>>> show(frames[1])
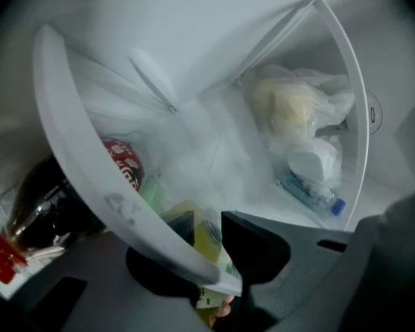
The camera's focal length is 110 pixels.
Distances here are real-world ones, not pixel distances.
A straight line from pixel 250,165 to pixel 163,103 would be 31.5 centimetres long.
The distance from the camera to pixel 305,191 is 25.4 centimetres.
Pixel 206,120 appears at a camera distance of 30.7 centimetres.
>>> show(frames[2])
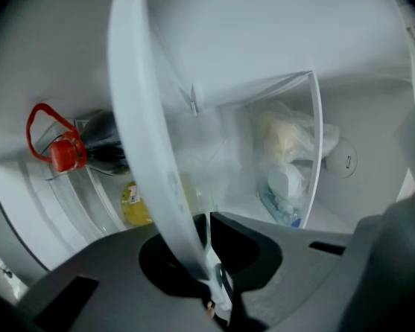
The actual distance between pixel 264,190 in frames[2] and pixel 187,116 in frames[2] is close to 41.3 centimetres.
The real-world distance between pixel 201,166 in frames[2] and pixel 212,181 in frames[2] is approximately 8.0 centimetres.
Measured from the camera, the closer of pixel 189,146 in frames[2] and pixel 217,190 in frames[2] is pixel 189,146 in frames[2].
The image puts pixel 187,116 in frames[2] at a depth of 37.9 centimetres.
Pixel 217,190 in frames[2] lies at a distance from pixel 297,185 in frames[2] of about 30.9 centimetres.
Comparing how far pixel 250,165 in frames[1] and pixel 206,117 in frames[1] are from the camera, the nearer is pixel 206,117 in frames[1].
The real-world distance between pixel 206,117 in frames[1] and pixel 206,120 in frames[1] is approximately 0.7 centimetres.
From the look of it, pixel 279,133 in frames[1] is 24.9 centimetres from the camera.
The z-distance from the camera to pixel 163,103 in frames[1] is 20.0 centimetres.
